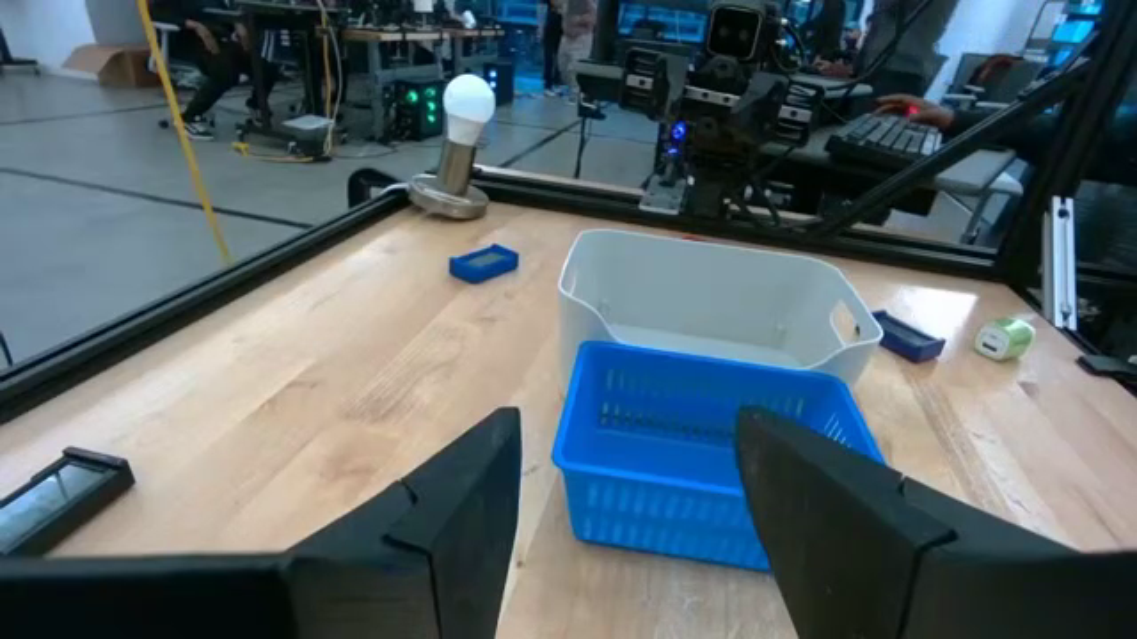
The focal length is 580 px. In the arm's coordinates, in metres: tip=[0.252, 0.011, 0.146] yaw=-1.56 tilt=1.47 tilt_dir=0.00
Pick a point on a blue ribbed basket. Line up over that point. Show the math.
Blue ribbed basket: at (652, 402)
Where the gripper would land: below the picture
Error right in the picture: about 0.050 m
Error up in the picture: about 0.197 m
Picture right, in the arm's axes = (cos(yaw), sin(yaw)) = (cos(-1.56), sin(-1.56)) = (0.011, -1.000)
Picture up, in the arm's axes = (-sin(yaw), cos(yaw)) = (1.000, 0.011)
Move = error right * picture right + error up * picture up = 0.050 * (0.011, -1.000) + 0.197 * (1.000, 0.011) = (0.198, -0.048) m
New position = tip + move = (0.252, 0.011) + (0.198, -0.048) = (0.450, -0.037) m
Distance to move = sqrt(0.198^2 + (-0.048)^2) = 0.204 m
Lined up to begin with (within 0.02 m)? 0.204 >= 0.02, so no
